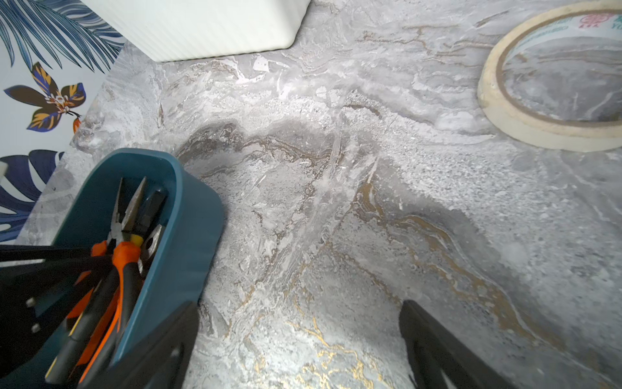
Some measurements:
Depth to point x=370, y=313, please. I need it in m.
0.149 metres
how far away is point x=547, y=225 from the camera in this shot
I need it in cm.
12.9 centimetres
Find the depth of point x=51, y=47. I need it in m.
0.466 metres
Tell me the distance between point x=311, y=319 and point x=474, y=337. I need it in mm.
100 millimetres
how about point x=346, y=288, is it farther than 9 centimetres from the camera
Yes
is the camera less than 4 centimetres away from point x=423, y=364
No
